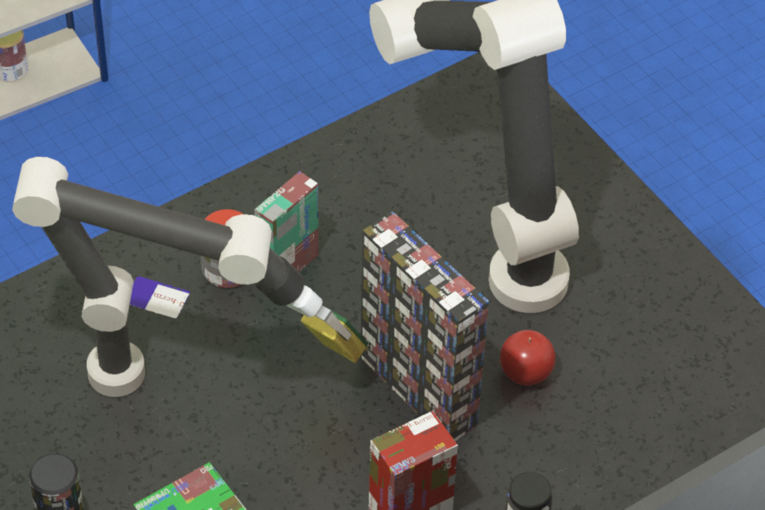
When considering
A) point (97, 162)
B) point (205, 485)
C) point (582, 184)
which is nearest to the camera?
point (205, 485)

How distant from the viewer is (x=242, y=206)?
11.848ft

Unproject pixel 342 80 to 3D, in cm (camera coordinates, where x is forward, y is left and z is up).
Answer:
(491.4, 8.4, 36.5)

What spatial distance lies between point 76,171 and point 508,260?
1.551 meters

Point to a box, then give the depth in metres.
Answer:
[413, 467], 3.118 metres

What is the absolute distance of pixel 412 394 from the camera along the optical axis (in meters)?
3.355

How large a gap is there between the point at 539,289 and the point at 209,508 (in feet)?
1.986

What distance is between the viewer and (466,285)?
3148 mm

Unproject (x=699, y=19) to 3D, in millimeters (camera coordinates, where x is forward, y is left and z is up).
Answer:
(5046, -682, 507)

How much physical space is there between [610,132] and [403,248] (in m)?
1.726

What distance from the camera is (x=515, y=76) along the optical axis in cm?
323.5

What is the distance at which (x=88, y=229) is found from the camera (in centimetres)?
465.0

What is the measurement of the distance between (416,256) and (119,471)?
53.0cm

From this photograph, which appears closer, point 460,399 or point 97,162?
point 460,399

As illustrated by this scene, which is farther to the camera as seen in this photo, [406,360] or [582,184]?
[582,184]

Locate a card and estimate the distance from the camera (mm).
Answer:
(158, 297), 3497 mm

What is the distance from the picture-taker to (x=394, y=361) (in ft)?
10.973

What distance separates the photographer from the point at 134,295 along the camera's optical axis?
3499 mm

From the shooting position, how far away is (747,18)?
198.83 inches
